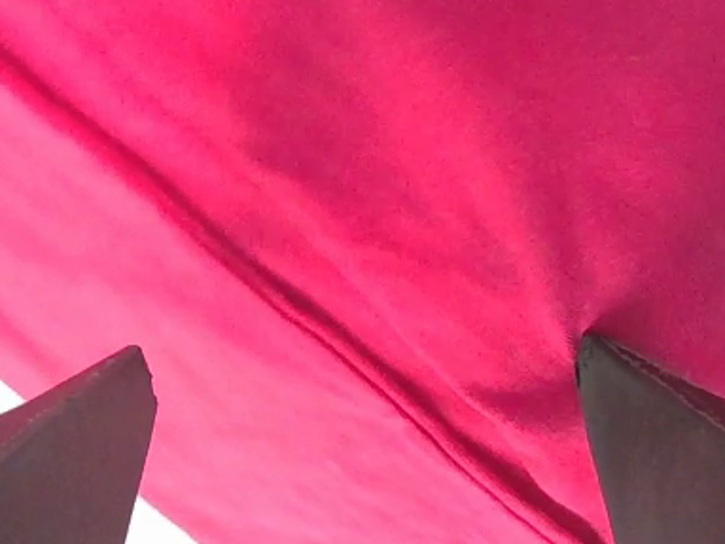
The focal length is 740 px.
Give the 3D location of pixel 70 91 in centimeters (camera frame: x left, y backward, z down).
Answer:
(6.2, -15.8, -3.9)

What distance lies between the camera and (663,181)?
0.127 meters

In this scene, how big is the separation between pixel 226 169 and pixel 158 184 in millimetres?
19

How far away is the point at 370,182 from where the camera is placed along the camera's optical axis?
14.4cm

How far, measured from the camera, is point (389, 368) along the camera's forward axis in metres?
0.172

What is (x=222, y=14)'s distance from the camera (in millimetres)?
137

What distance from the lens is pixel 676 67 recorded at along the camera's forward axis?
4.59 inches

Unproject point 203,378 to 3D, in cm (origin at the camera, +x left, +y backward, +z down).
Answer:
(4.2, -19.5, 2.8)

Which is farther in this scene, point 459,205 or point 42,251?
point 42,251

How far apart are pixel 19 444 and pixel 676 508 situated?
0.089 meters

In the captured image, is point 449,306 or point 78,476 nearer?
point 78,476

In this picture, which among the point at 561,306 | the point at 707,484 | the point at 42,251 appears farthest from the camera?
the point at 42,251

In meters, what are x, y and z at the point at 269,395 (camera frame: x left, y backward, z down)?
(0.024, -0.189, 0.031)

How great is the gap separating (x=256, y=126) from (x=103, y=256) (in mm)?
61

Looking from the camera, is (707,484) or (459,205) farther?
(459,205)

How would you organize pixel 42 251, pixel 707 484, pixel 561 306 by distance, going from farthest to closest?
pixel 42 251 > pixel 561 306 > pixel 707 484

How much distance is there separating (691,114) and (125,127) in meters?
0.112

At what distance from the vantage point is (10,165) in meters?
0.175

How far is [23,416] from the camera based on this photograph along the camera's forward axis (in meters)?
0.107

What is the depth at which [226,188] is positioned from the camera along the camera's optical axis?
159 millimetres

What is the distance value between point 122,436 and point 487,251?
0.075m

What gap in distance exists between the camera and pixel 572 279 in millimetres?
140

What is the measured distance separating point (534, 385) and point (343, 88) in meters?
0.072
